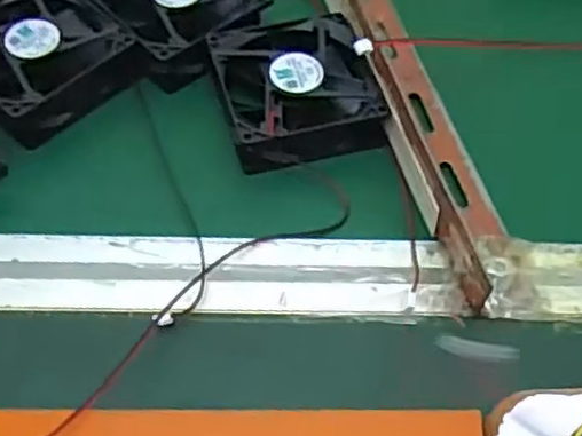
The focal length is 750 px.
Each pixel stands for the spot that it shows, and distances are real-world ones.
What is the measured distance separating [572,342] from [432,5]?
1.076 ft

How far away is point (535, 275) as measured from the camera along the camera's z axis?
1.185 feet

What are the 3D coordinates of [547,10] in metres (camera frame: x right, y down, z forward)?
(0.190, -0.150, 0.567)

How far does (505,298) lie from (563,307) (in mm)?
29

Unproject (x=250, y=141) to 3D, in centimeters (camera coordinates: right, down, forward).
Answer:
(-1.9, -3.7, 38.5)

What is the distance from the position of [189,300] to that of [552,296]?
0.175 meters

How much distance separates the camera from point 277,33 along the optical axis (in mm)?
438

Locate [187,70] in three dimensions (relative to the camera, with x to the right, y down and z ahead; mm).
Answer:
(-57, -80, 440)

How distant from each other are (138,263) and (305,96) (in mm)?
125

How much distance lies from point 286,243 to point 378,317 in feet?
0.198

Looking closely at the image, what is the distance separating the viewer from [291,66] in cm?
41.5

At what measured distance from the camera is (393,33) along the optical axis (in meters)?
0.460

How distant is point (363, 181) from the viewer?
0.464 m

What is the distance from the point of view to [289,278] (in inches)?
14.34

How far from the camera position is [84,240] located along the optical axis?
14.82 inches

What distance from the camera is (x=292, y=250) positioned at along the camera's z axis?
373mm

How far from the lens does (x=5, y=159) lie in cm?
41.0
